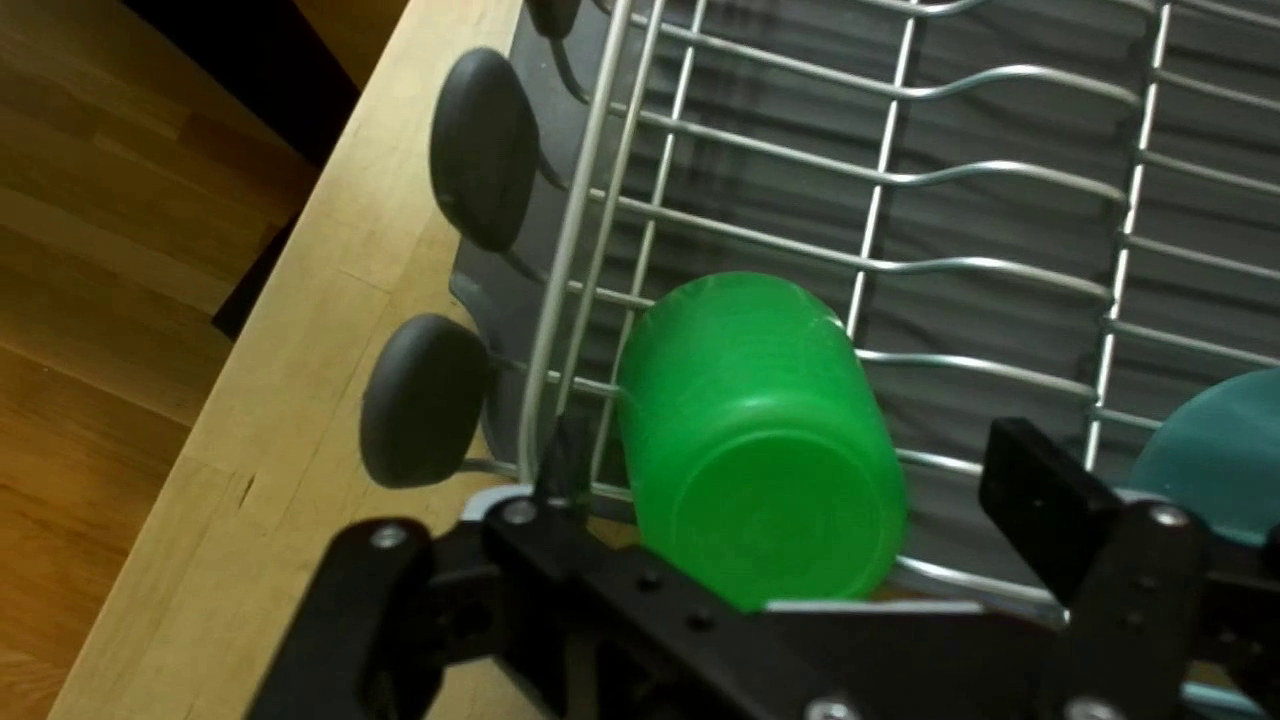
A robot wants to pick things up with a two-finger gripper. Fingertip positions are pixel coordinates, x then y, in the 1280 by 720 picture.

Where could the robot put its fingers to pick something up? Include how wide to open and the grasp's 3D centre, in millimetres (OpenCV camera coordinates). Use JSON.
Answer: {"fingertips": [[359, 386], [508, 415]], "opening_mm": 35, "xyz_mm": [-50, 9, 172]}

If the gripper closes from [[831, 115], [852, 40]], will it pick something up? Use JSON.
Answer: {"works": false, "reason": "slips"}

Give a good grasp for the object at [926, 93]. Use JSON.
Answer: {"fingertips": [[942, 140], [962, 62]]}

